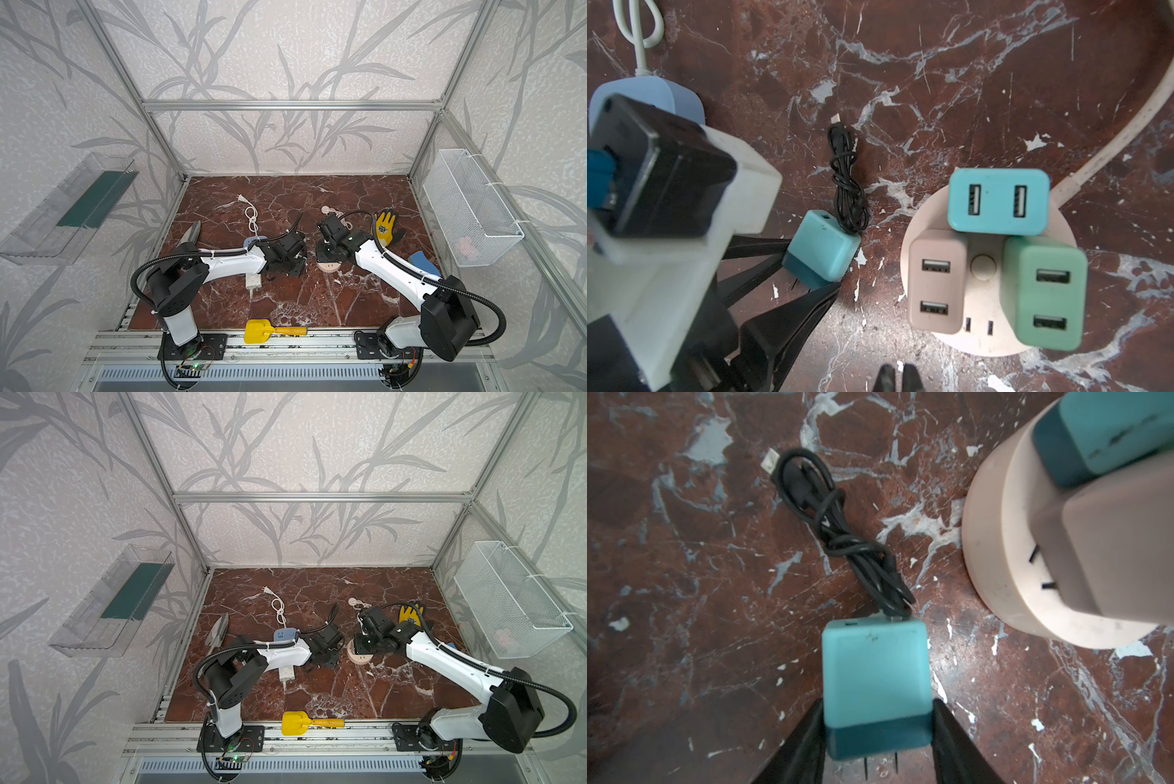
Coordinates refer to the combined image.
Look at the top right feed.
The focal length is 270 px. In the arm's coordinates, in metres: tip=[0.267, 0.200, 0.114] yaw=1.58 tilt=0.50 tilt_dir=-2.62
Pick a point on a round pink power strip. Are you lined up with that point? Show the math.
Round pink power strip: at (979, 340)
Spot straight below the gripper: (916, 335)
Error right in the image: about 0.030 m
Error up in the image: about -0.018 m
Image right, in the arm's axes = (cos(yaw), sin(yaw)) = (cos(1.58), sin(1.58)) = (-0.009, 1.000)
Image up, in the arm's axes = (-sin(yaw), cos(yaw)) = (-1.000, -0.009)
Move = error right * image right + error up * image up = 0.030 * (-0.009, 1.000) + (-0.018) * (-1.000, -0.009) = (0.018, 0.030) m
Target = tip + move = (0.267, 0.200) + (0.018, 0.030) = (0.285, 0.230) m
Distance to move = sqrt(0.018^2 + 0.030^2) = 0.035 m
Lined up (within 0.02 m)? 0.035 >= 0.02, so no
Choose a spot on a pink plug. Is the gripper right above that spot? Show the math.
Pink plug: at (937, 285)
Spot straight below the gripper: (916, 335)
Error right in the image: about 0.009 m
Error up in the image: about 0.023 m
Image right, in the arm's axes = (cos(yaw), sin(yaw)) = (cos(1.58), sin(1.58)) = (-0.009, 1.000)
Image up, in the arm's axes = (-sin(yaw), cos(yaw)) = (-1.000, -0.009)
Move = error right * image right + error up * image up = 0.009 * (-0.009, 1.000) + 0.023 * (-1.000, -0.009) = (-0.023, 0.009) m
Target = tip + move = (0.267, 0.200) + (-0.023, 0.009) = (0.244, 0.209) m
Distance to move = sqrt((-0.023)^2 + 0.009^2) = 0.025 m
Lined up (within 0.02 m)? 0.025 >= 0.02, so no
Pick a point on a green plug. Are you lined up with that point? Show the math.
Green plug: at (1049, 293)
Spot straight below the gripper: (916, 335)
Error right in the image: about 0.055 m
Error up in the image: about 0.022 m
Image right, in the arm's axes = (cos(yaw), sin(yaw)) = (cos(1.58), sin(1.58)) = (-0.009, 1.000)
Image up, in the arm's axes = (-sin(yaw), cos(yaw)) = (-1.000, -0.009)
Move = error right * image right + error up * image up = 0.055 * (-0.009, 1.000) + 0.022 * (-1.000, -0.009) = (-0.022, 0.055) m
Target = tip + move = (0.267, 0.200) + (-0.022, 0.055) = (0.245, 0.255) m
Distance to move = sqrt((-0.022)^2 + 0.055^2) = 0.059 m
Lined up (within 0.02 m)? 0.059 >= 0.02, so no
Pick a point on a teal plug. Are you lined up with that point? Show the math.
Teal plug: at (997, 200)
Spot straight below the gripper: (916, 335)
Error right in the image: about 0.035 m
Error up in the image: about 0.058 m
Image right, in the arm's axes = (cos(yaw), sin(yaw)) = (cos(1.58), sin(1.58)) = (-0.009, 1.000)
Image up, in the arm's axes = (-sin(yaw), cos(yaw)) = (-1.000, -0.009)
Move = error right * image right + error up * image up = 0.035 * (-0.009, 1.000) + 0.058 * (-1.000, -0.009) = (-0.058, 0.034) m
Target = tip + move = (0.267, 0.200) + (-0.058, 0.034) = (0.209, 0.234) m
Distance to move = sqrt((-0.058)^2 + 0.034^2) = 0.067 m
Lined up (within 0.02 m)? 0.067 >= 0.02, so no
